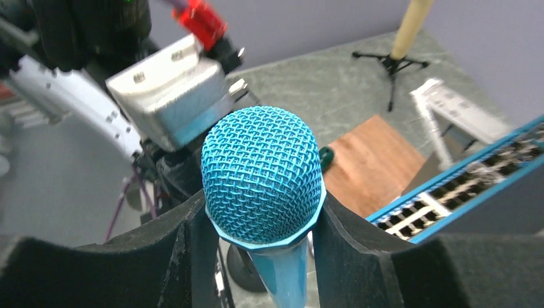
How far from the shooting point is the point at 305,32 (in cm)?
74.3

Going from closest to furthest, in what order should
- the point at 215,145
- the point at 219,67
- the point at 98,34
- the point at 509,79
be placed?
the point at 215,145, the point at 219,67, the point at 98,34, the point at 509,79

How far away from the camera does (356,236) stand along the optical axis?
77 mm

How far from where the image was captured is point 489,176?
10.19 inches

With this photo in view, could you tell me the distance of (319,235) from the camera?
0.105m

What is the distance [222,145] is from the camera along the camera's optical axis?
9.4 centimetres

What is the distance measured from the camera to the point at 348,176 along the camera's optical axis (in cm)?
56.6

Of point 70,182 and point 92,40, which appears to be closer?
point 92,40

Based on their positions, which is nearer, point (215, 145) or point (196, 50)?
point (215, 145)

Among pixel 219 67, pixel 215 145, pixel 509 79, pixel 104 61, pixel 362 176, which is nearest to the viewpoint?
pixel 215 145

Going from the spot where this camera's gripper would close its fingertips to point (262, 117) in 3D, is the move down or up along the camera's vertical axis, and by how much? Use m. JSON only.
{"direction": "up", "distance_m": 0.031}

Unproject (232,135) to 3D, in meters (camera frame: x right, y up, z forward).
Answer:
(-0.015, 0.006, 0.095)

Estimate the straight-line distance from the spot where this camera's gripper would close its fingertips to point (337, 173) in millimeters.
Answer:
441

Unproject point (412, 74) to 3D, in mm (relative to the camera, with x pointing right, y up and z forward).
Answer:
(351, 203, 716)

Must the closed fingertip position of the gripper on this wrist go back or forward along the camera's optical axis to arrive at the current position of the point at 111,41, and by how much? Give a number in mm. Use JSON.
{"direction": "forward", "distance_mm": 20}

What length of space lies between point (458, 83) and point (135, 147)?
749mm

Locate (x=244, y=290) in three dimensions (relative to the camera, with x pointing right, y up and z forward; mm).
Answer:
(-56, -239, 481)

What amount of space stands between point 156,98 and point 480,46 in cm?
80.5

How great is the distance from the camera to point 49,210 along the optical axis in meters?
0.555

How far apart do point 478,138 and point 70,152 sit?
755 millimetres

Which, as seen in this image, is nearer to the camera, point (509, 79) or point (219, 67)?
point (219, 67)

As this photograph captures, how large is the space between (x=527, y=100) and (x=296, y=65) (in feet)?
1.717

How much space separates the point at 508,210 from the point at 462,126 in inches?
3.97

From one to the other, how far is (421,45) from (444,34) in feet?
0.198

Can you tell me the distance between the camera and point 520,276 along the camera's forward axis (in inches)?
1.20

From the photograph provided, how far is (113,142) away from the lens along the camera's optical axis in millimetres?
435

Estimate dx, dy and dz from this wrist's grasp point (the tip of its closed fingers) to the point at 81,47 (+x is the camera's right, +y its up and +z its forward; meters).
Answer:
(-0.118, 0.085, 0.025)
